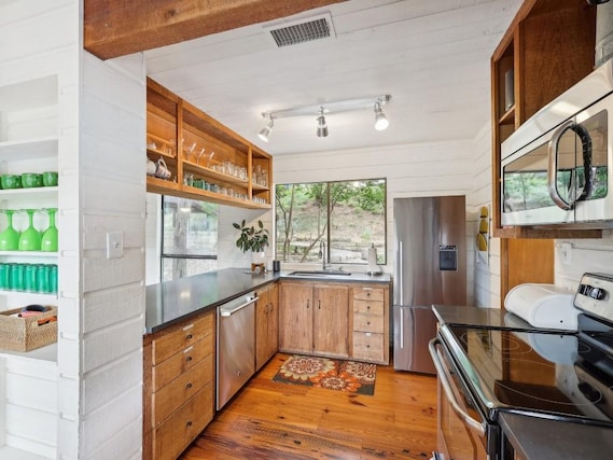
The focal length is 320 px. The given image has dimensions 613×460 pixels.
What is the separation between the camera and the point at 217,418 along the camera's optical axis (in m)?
2.24

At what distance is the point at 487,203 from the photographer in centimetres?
298

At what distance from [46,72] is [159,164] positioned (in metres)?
0.81

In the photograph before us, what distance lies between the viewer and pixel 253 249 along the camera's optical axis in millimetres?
3689

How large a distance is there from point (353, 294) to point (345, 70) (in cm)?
211

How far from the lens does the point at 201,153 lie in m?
2.71

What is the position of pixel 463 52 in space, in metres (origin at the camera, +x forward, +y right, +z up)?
(1.75, 0.84, 0.96)

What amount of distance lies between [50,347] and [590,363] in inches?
88.9

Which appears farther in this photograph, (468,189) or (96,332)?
(468,189)

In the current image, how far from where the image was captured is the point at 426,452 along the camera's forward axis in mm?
1954

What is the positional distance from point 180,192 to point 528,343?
228 centimetres

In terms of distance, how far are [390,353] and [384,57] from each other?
9.21ft

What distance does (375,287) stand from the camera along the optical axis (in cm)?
319

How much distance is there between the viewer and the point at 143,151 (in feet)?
5.26

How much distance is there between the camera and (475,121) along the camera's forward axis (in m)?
2.85

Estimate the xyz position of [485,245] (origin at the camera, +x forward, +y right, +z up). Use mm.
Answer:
(2984, 1636, -138)

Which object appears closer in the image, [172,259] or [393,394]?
[393,394]

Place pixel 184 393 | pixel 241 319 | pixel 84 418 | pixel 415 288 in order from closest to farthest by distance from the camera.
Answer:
pixel 84 418
pixel 184 393
pixel 241 319
pixel 415 288

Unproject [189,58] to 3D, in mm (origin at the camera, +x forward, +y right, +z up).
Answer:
(1748, -661, 961)

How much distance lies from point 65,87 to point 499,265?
2833 millimetres

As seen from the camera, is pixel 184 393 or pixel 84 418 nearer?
pixel 84 418

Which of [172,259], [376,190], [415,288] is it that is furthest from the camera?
[172,259]

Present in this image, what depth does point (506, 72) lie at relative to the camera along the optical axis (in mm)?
1718
